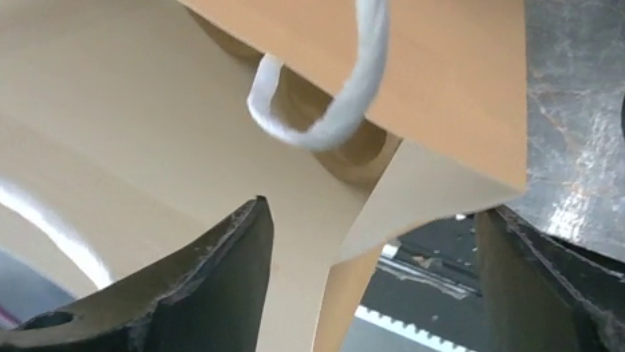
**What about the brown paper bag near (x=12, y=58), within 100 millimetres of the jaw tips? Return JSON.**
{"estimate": false}

